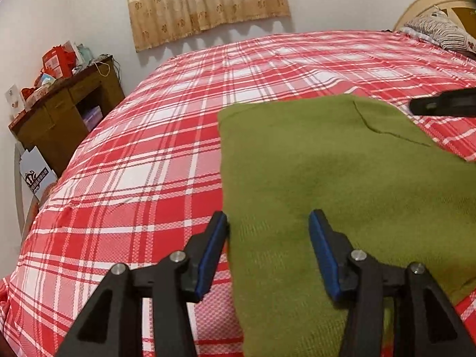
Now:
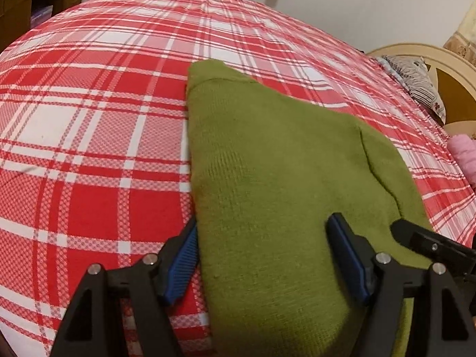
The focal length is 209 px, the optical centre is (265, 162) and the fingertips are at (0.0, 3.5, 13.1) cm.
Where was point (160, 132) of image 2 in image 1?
[208, 159]
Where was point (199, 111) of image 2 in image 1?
[223, 138]
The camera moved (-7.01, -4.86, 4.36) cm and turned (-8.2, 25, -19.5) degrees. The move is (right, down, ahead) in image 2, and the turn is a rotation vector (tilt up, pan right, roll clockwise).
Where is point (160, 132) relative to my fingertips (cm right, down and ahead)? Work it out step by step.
Match in image 1: (208, 159)
Lens distortion: too large to triangulate
Estimated depth ≈ 13.7 cm
Right of the camera ≈ -7.6 cm
Down from the camera ≈ -2.2 cm
Offset = (right, down, depth) − fingertips = (-7.6, -2.2, 13.7) − (0.0, 3.5, 13.1) = (-7.6, -5.7, 0.6) cm
If I closed now, would that point be between the fingertips? no
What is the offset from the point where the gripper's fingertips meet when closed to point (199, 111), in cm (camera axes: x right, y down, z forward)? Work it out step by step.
Match in image 1: (223, 138)
Lens distortion: small
With the camera's turn undone = (223, 138) rotated by (8.2, -25, 19.5) degrees = (130, 65)
Disparity in x = 130 − 199 = -69 px
Pixels from centre = 130 − 265 = -135 px
Depth = (focal length × move right − pixels from centre × move ahead) ÷ disparity = (209 × (-7.01) − (-135) × 4.36) ÷ (-69) = (-1465.09 − (-588.6)) ÷ (-69) = -876.49 ÷ (-69) = 12.7 cm
Right of the camera ≈ -4.3 cm
Down from the camera ≈ -3.3 cm
Offset = (right, down, depth) − fingertips = (-4.3, -3.3, 12.7) − (0.0, 3.5, 13.1) = (-4.3, -6.8, -0.4) cm
If I closed now, would that point be between the fingertips? no
